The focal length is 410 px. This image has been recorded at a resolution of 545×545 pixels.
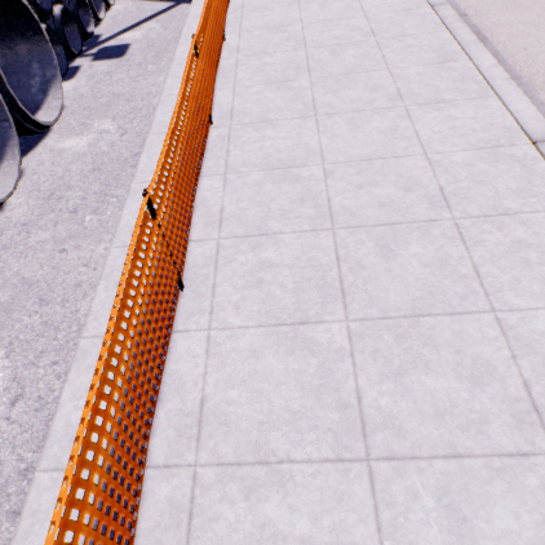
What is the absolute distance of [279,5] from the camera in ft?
32.6

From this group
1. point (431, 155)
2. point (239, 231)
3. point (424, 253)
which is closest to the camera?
point (424, 253)

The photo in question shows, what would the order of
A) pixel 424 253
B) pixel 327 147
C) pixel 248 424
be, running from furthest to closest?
pixel 327 147 → pixel 424 253 → pixel 248 424

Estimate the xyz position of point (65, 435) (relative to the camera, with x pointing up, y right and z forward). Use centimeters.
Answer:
(-132, -167, 312)

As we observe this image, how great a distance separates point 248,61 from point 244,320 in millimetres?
5933

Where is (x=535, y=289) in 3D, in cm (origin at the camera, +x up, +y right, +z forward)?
(-18, 232, 374)

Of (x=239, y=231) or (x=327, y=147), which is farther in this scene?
(x=327, y=147)

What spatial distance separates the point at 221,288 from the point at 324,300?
3.37ft

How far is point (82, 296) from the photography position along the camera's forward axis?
174 inches

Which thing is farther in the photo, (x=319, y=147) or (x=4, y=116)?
(x=4, y=116)

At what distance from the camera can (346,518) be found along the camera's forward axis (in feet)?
8.33

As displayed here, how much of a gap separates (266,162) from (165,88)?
3136mm

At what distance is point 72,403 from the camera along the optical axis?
3.33 metres

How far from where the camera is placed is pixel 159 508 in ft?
8.78

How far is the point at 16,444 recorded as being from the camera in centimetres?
325

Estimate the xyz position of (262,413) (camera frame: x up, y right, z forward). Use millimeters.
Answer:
(-1120, -79, 3116)

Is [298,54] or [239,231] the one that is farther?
[298,54]

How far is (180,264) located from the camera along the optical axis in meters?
4.41

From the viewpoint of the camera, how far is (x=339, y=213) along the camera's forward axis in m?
4.74

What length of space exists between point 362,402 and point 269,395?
73 cm

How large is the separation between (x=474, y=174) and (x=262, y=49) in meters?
5.11

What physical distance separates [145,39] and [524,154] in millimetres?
8356

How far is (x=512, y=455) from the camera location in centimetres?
274
